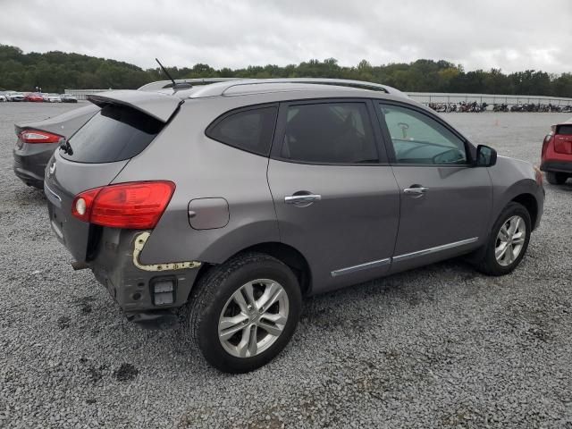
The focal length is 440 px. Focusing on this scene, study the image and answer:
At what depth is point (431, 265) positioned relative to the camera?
14.6 feet

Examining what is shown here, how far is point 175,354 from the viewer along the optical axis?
293 centimetres

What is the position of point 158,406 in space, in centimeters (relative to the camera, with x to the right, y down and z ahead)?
(-71, 106, 245)

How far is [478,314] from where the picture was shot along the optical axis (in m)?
3.50

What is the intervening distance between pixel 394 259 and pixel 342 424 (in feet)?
4.53

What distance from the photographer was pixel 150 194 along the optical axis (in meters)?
2.28

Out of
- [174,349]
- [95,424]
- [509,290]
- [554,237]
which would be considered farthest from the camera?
[554,237]

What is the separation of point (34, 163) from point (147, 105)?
427 centimetres

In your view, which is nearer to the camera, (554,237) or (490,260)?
(490,260)

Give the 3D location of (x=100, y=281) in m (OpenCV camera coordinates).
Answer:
(-1.12, 0.41, 2.66)

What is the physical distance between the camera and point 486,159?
12.3 feet

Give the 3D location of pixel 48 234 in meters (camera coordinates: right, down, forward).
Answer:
(-2.80, 0.24, 5.21)

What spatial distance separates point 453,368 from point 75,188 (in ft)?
8.33

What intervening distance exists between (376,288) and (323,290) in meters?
1.02

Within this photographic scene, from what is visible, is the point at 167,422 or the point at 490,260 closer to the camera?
the point at 167,422

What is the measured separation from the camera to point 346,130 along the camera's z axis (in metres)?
3.09

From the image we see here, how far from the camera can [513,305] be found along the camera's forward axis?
12.0 ft

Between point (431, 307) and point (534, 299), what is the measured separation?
0.95 metres

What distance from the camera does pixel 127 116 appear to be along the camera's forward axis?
2.66m

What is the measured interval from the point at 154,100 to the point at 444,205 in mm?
2313

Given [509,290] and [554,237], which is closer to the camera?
[509,290]

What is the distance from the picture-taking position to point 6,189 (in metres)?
7.42

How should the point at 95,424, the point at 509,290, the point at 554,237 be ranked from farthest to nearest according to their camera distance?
the point at 554,237 → the point at 509,290 → the point at 95,424
